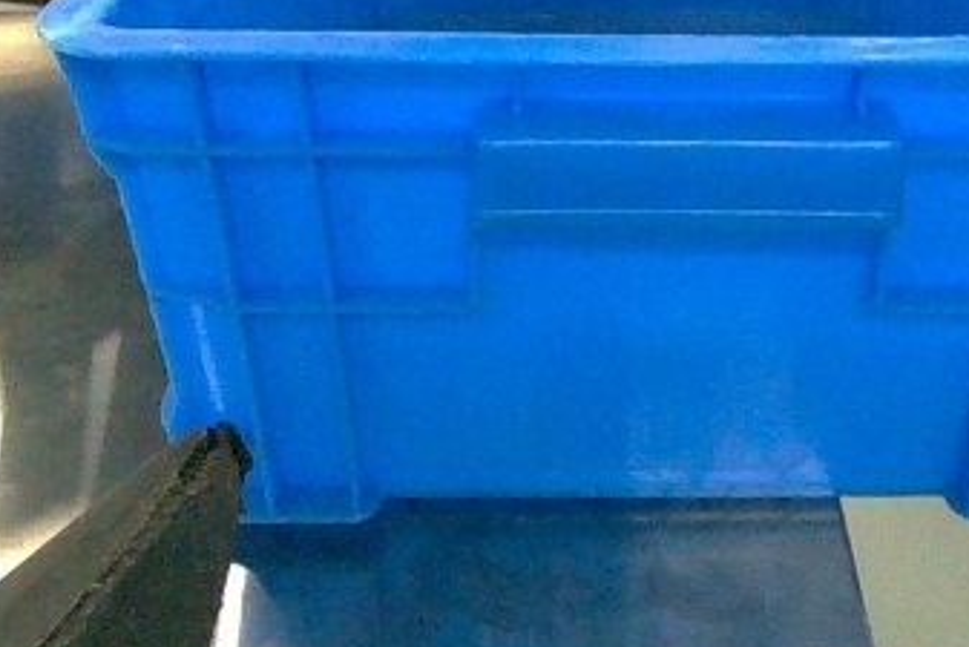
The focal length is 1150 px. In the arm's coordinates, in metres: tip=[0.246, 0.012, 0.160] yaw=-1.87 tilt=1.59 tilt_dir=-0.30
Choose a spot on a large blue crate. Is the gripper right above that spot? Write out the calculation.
Large blue crate: pixel (691, 234)
Spot straight below the gripper: below the picture
Error right in the picture: about 0.016 m
Error up in the picture: about 0.190 m
Picture right, in the arm's axes = (cos(yaw), sin(yaw)) = (cos(-1.87), sin(-1.87)) = (-0.295, -0.956)
Picture up, in the arm's axes = (-sin(yaw), cos(yaw)) = (0.956, -0.295)
Move = error right * picture right + error up * picture up = 0.016 * (-0.295, -0.956) + 0.190 * (0.956, -0.295) = (0.177, -0.071) m
New position = tip + move = (0.246, 0.012) + (0.177, -0.071) = (0.423, -0.059) m
Length of the move = sqrt(0.177^2 + (-0.071)^2) = 0.191 m
Lined up (within 0.02 m)? 0.191 >= 0.02, so no
